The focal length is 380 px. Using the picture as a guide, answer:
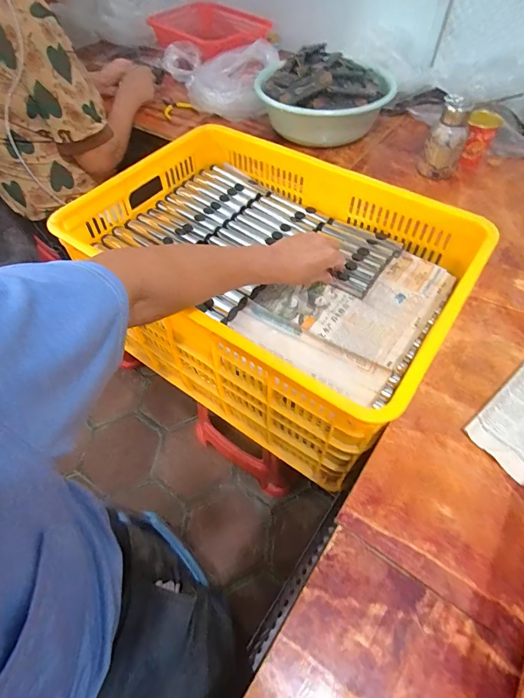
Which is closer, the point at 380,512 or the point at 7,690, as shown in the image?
the point at 7,690

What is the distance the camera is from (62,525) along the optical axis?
0.885 feet

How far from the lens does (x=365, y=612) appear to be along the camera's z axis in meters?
0.360

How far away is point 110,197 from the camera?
673 mm

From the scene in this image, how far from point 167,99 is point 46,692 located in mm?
1165

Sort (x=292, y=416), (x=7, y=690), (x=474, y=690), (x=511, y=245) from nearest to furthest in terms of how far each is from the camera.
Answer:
(x=7, y=690), (x=474, y=690), (x=292, y=416), (x=511, y=245)

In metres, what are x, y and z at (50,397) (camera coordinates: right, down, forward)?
(-0.140, 0.032, 0.249)

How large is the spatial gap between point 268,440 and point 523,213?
62.5cm

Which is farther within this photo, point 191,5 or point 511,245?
point 191,5

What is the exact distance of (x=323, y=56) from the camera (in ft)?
2.542

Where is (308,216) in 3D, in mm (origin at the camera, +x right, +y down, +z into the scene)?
(91, -256, 726)

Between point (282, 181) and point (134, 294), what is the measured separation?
0.506 meters

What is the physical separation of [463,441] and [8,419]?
45.6 centimetres

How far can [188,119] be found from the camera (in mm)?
932

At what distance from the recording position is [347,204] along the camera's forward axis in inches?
27.80

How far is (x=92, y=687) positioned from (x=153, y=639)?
0.247 ft

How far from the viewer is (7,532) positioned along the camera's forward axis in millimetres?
219

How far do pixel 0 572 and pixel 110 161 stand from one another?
2.831 ft

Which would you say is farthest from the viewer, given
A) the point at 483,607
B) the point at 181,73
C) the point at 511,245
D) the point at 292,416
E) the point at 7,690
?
the point at 181,73

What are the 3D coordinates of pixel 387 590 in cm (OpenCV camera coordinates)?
(12.4, 23.9, 37.1)

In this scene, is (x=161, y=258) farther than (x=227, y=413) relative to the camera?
No

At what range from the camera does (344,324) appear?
0.594 m

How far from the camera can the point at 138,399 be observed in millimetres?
1289
